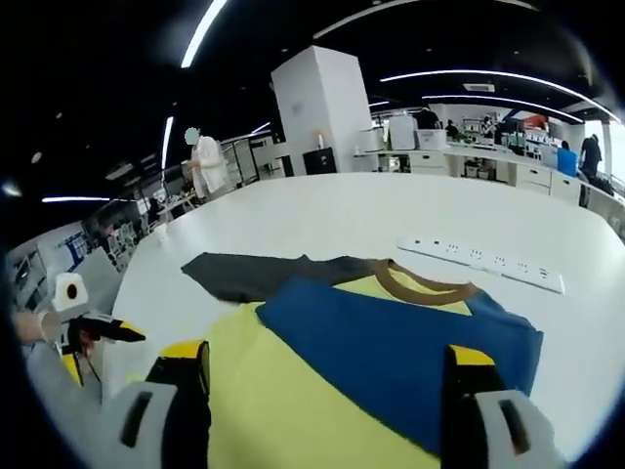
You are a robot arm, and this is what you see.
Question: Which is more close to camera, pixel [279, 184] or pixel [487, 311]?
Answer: pixel [487, 311]

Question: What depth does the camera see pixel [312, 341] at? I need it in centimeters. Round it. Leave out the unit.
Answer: 19

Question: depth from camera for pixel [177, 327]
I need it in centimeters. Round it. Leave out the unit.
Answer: 24

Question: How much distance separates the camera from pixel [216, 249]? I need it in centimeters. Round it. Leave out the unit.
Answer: 47

